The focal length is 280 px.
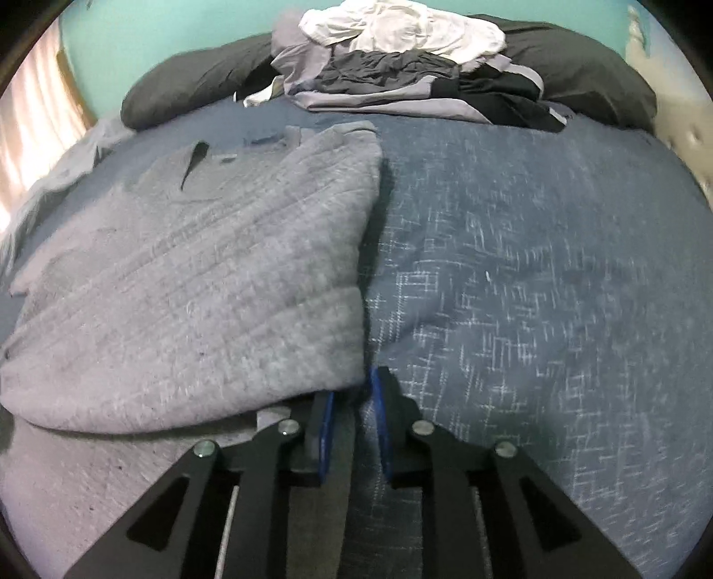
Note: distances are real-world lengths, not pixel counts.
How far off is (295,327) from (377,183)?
0.359 ft

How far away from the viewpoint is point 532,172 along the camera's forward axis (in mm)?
205

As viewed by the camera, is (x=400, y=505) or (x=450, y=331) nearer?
(x=400, y=505)

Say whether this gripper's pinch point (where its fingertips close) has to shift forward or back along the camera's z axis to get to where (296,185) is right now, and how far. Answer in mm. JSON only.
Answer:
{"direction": "forward", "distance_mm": 42}

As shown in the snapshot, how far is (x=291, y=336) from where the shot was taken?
11.1cm

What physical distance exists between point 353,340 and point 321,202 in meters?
0.086

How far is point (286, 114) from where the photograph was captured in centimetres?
36.0

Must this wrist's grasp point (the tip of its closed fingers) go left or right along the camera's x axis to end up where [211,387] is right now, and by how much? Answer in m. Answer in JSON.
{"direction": "left", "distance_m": 0.062}

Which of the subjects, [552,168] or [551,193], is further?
[552,168]

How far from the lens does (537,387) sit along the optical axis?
4.23 inches

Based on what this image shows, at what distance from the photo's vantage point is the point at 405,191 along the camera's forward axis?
196 millimetres

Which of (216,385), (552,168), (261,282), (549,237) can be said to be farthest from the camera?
(552,168)

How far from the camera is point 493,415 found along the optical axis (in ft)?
0.349

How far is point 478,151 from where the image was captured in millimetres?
231

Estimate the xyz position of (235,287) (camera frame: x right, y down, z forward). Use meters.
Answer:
(-0.059, -0.009, 0.128)

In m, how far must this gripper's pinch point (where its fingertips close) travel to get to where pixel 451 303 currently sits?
0.063

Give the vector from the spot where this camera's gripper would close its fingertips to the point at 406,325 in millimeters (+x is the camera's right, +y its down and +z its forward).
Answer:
(25, -27, 4)

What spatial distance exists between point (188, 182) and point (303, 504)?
1.074 ft

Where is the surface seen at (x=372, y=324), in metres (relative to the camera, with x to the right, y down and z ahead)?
(0.009, 0.009, 0.135)

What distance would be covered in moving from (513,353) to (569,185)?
0.705ft

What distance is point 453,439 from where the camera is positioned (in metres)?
0.072

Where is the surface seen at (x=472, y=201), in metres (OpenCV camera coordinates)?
(0.090, -0.079, 0.183)

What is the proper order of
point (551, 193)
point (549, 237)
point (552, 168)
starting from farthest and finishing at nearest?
1. point (552, 168)
2. point (551, 193)
3. point (549, 237)

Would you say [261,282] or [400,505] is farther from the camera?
[261,282]

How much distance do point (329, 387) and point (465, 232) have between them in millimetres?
129

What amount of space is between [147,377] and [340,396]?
0.104 m

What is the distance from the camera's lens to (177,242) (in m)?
0.175
